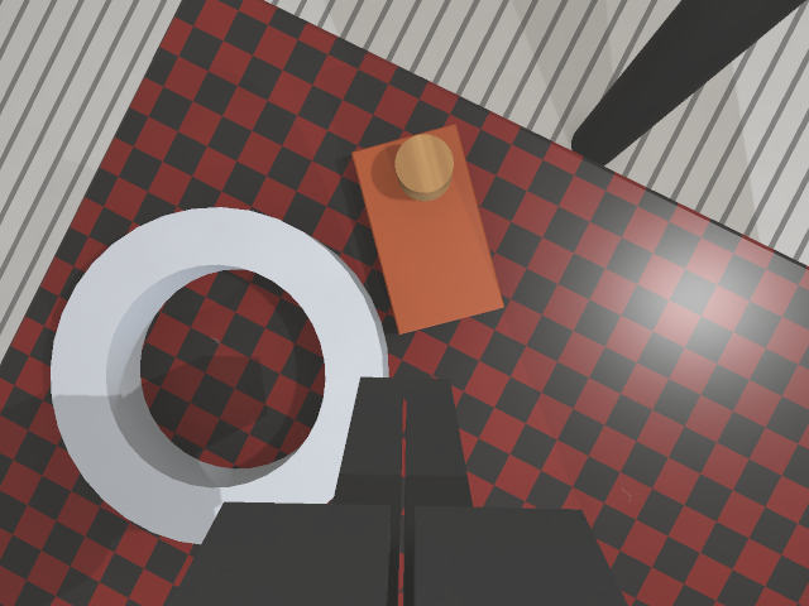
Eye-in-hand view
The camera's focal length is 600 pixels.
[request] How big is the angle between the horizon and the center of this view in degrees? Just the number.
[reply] 87
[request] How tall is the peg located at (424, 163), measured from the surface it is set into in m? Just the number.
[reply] 0.016
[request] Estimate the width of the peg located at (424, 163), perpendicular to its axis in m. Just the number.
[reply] 0.019
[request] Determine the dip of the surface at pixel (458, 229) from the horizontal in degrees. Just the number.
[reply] 0
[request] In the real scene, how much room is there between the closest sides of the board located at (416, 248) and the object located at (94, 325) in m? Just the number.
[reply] 0.006
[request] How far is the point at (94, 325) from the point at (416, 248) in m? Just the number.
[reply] 0.114
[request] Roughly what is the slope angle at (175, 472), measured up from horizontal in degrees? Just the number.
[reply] 89
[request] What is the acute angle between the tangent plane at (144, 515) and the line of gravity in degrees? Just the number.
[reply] 90
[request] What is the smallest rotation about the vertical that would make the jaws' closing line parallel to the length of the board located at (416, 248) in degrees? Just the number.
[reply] 74
